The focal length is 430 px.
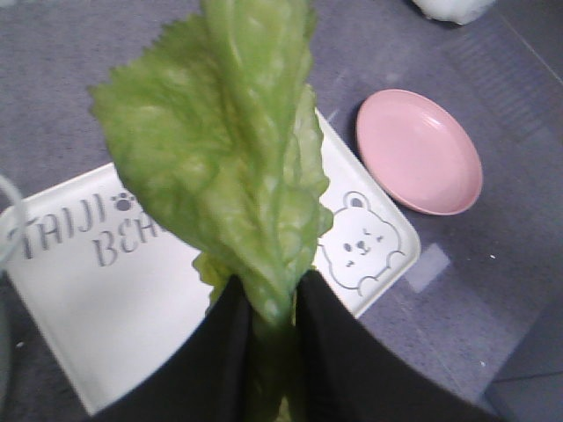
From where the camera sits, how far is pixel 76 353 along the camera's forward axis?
0.342 m

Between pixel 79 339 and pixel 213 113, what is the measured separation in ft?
1.009

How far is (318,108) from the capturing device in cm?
58.1

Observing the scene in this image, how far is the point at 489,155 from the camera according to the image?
2.239 feet

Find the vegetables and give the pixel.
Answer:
(220,149)

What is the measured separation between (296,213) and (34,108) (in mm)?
417

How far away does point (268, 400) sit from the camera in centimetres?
10.7

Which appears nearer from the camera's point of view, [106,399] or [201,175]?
[201,175]

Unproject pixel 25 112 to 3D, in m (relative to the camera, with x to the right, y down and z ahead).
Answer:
(-0.243, -0.079, 0.432)

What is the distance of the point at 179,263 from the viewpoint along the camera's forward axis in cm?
41.2

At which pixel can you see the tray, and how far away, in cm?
(87, 299), 36.8 cm

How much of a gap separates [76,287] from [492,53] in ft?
2.705

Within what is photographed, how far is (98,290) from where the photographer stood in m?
0.374

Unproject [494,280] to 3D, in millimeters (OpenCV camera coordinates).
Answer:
(283, 112, 559)

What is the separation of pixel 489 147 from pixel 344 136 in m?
0.276

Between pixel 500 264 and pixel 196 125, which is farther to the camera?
pixel 500 264

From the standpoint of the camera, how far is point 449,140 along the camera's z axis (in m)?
0.636

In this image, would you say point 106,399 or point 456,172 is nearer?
point 106,399

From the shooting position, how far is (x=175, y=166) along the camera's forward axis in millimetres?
109
